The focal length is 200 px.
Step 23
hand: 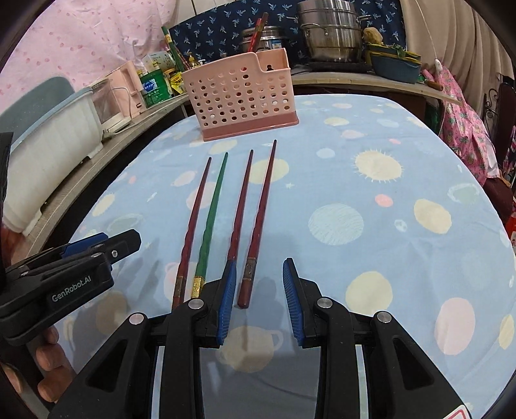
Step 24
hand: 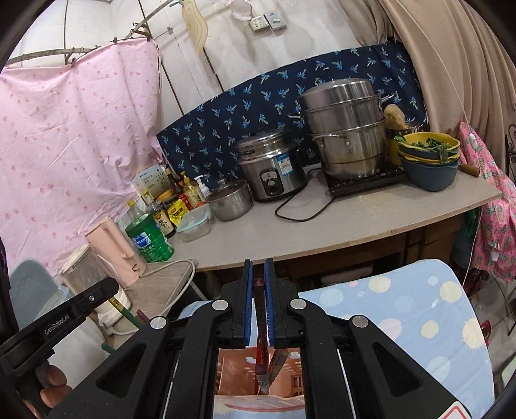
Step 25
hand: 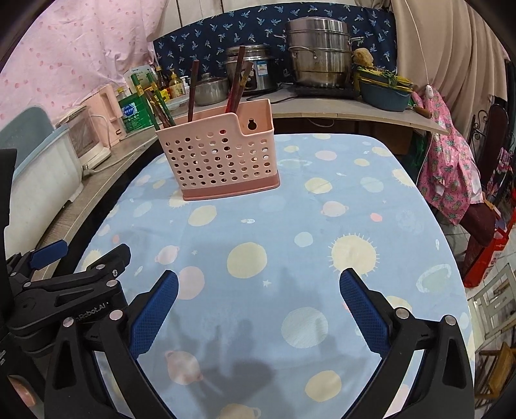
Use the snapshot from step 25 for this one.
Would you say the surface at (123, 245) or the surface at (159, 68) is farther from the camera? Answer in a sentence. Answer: The surface at (159, 68) is the more distant one.
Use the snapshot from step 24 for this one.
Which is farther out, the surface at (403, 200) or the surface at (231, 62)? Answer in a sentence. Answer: The farther one is the surface at (231, 62).
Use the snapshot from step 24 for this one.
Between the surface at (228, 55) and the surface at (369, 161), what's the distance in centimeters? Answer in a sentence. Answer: They're about 90.5 centimeters apart.
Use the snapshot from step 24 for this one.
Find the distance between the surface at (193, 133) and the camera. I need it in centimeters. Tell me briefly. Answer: 98.2 centimeters.
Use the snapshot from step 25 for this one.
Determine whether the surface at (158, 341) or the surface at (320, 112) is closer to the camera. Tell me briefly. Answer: Closer: the surface at (158, 341)
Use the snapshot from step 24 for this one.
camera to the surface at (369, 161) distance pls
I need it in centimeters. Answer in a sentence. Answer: The surface at (369, 161) sits about 55.1 centimeters away.
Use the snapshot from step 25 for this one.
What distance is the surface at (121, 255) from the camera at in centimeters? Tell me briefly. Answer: Looks like 12.9 centimeters.
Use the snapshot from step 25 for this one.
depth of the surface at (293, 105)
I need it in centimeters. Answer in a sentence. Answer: The camera is 62.4 centimeters from the surface at (293, 105).
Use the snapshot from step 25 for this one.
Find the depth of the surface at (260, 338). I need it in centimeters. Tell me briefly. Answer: Somewhere near 18.1 centimeters.
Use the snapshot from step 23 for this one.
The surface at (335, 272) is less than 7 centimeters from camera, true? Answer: No.
